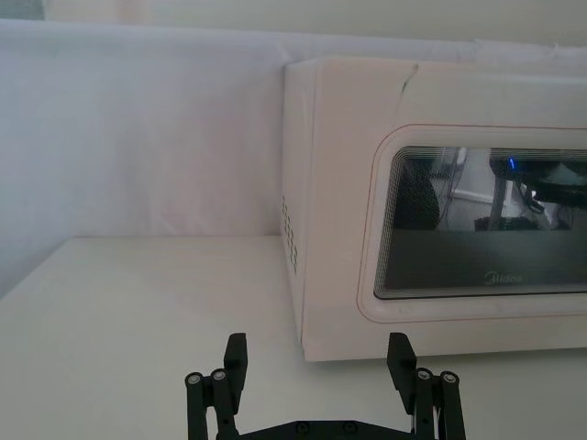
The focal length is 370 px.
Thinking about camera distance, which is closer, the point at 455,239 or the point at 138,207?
the point at 455,239

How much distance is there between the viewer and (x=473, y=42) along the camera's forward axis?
514mm

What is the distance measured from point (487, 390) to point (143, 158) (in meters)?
0.492

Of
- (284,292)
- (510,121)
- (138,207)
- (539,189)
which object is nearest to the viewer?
(510,121)

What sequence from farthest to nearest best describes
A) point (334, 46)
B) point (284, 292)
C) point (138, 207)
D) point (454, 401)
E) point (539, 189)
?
point (138, 207) → point (334, 46) → point (284, 292) → point (539, 189) → point (454, 401)

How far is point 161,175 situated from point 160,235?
3.66 inches

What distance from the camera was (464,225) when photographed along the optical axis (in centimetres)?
28.4

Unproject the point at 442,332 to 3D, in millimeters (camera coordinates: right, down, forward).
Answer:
(123, 95, 305)

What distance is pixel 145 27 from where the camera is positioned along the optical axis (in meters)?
0.458

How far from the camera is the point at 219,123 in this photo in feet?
1.662

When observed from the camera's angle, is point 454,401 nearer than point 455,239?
Yes

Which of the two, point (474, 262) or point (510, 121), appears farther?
point (474, 262)

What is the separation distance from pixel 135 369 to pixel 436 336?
26.4 cm

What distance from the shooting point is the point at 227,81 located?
48.6 centimetres

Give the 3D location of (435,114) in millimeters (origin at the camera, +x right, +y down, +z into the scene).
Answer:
(90, -69, 235)

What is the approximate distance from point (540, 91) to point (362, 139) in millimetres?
122

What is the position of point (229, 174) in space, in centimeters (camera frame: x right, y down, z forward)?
(-9.8, -6.7, 53.5)

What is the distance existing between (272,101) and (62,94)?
276 mm

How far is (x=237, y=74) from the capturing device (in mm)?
485

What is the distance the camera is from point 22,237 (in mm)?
533

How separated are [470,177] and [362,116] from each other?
0.098 metres

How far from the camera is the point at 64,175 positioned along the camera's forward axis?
511 mm

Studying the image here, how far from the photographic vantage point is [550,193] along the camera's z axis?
280 mm
